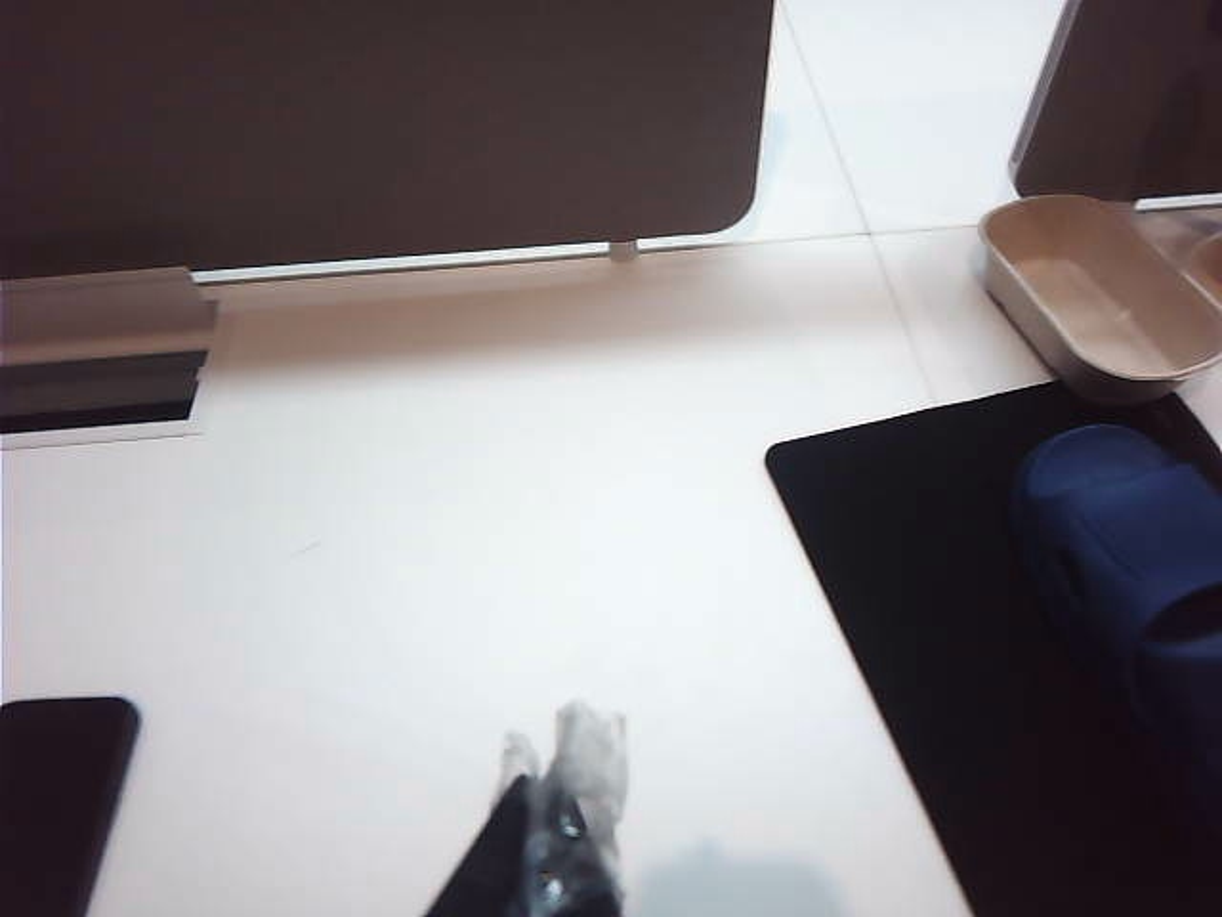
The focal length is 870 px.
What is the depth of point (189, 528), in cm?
55.9
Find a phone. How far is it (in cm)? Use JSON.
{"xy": [60, 791], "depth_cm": 44.8}
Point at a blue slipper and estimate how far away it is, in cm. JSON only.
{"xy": [1127, 554], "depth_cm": 46.0}
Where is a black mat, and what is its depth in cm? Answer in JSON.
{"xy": [917, 574], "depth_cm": 52.1}
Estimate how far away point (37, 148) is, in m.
0.572
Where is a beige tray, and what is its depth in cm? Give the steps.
Pixel: (1096, 285)
Edges: (1033, 351), (1152, 243)
Size in the image = sqrt((1152 - 1033)**2 + (351 - 243)**2) = 161 px
Real size ~ 11.5 cm
Distance from the camera = focal length * real size / size in the image = 870 * 11.5 / 161 = 62.1 cm
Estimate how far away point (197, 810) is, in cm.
45.1
